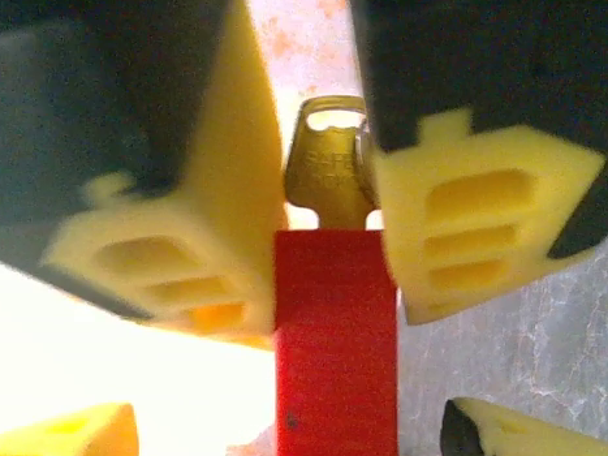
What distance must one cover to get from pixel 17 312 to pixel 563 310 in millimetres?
592

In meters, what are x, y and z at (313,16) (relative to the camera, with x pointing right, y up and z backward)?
(0.010, 0.253, -0.619)

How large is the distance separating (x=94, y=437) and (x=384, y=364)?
0.047 m

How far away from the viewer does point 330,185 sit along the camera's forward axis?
0.093 metres

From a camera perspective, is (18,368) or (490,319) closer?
(490,319)

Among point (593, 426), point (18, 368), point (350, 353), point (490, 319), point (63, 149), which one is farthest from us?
point (18, 368)

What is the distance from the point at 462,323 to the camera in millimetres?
435

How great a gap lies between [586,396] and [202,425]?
48.0cm

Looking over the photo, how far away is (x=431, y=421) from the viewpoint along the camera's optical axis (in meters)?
0.453

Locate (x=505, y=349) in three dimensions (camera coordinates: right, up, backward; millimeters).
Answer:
(138, -84, -356)

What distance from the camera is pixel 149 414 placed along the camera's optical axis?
2.048 feet

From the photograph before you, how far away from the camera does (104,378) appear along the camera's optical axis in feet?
2.032

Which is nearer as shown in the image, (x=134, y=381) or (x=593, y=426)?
(x=593, y=426)

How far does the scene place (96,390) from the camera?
2.031ft

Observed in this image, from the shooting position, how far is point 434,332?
0.496 metres

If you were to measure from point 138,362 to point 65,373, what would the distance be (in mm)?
92

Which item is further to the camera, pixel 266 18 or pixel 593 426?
pixel 266 18

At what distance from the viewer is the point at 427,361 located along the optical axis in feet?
1.624

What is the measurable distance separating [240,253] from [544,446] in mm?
52

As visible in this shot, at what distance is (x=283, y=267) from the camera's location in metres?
0.083

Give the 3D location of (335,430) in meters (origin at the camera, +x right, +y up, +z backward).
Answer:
(0.005, -0.033, -0.084)

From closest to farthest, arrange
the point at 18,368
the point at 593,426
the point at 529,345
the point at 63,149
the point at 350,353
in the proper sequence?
the point at 63,149
the point at 350,353
the point at 593,426
the point at 529,345
the point at 18,368
